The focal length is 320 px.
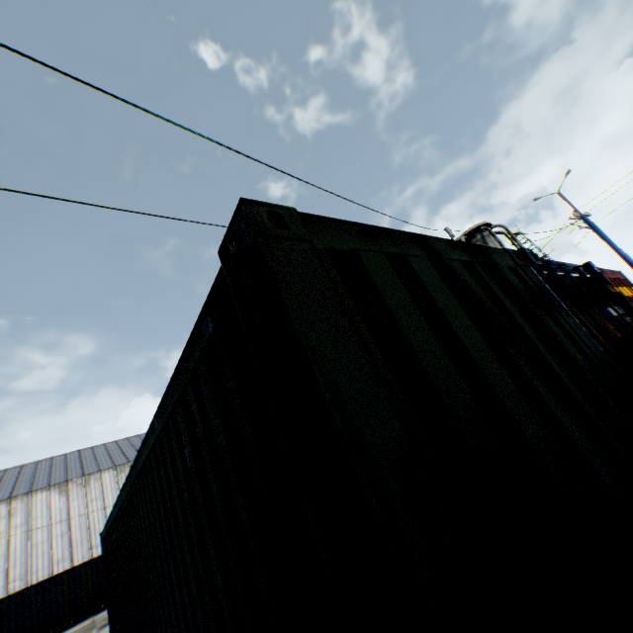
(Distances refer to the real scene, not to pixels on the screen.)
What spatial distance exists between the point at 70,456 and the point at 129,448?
24.6 ft

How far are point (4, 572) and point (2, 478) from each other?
43.9ft

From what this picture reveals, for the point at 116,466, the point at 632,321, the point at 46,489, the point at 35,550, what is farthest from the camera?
the point at 116,466

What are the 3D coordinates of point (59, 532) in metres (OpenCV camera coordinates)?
(-24.71, 20.80, 30.47)

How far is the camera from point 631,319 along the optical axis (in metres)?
3.79

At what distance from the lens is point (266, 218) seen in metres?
1.15

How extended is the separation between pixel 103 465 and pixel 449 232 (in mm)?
44235

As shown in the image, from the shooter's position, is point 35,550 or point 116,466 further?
point 116,466

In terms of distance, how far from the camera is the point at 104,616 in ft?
55.0

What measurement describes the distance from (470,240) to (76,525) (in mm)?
42460

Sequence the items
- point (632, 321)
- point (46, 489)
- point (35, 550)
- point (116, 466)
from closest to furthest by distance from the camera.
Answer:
point (632, 321) < point (35, 550) < point (46, 489) < point (116, 466)

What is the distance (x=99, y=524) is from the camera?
32031 millimetres

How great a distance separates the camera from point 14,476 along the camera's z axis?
36.8 m

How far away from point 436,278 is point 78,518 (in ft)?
144

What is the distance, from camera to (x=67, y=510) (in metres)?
31.8

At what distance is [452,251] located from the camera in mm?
1977

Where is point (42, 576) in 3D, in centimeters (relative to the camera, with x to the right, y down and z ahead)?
(-2425, 2294, 2797)

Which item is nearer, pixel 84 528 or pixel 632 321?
pixel 632 321

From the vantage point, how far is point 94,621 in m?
16.7

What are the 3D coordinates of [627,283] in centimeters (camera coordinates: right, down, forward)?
(567, -60, 577)

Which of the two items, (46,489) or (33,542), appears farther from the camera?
(46,489)

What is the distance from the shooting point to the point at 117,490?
34719 millimetres

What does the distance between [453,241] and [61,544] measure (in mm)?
43413
